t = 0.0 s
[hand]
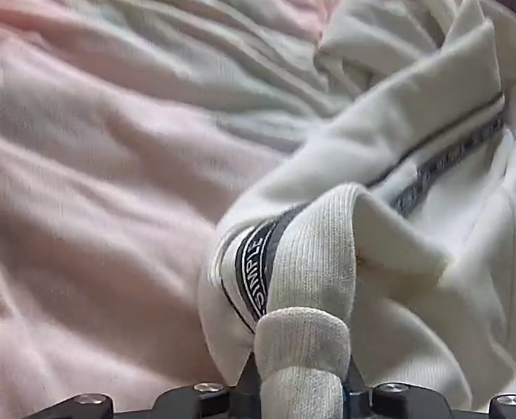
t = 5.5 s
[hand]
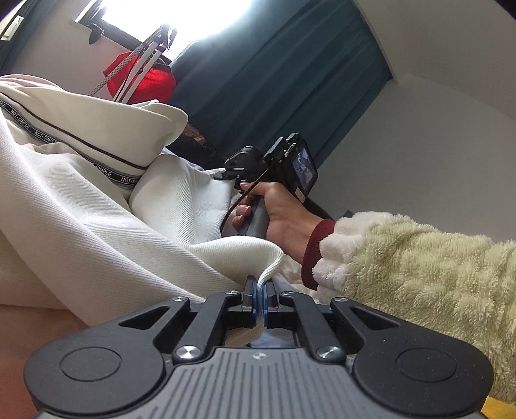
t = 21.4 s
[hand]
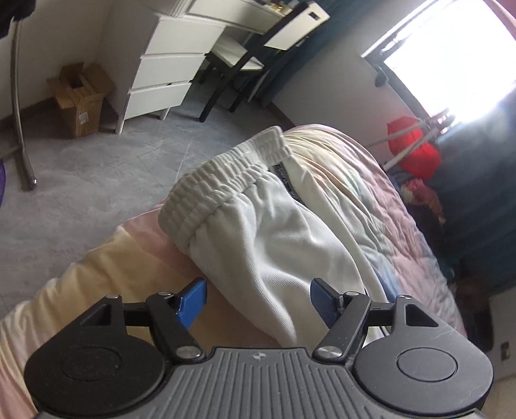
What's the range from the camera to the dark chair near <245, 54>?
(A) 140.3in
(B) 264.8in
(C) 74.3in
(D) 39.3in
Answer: D
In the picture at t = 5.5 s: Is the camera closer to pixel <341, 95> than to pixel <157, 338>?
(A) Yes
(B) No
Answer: B
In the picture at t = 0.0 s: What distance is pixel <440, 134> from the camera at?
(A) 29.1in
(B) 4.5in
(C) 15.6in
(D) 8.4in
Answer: C
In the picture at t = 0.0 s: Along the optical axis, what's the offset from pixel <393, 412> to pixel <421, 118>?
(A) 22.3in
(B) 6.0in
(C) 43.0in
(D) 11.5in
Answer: D
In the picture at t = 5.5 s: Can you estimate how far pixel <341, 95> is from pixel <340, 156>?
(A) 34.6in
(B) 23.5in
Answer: B
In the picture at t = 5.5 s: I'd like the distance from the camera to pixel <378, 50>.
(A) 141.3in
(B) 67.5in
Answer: B
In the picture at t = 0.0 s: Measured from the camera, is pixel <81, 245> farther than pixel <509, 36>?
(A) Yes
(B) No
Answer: B
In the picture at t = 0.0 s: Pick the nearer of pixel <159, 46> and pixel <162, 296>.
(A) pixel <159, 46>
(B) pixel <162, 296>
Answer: B
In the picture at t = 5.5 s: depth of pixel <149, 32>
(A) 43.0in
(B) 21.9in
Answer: A
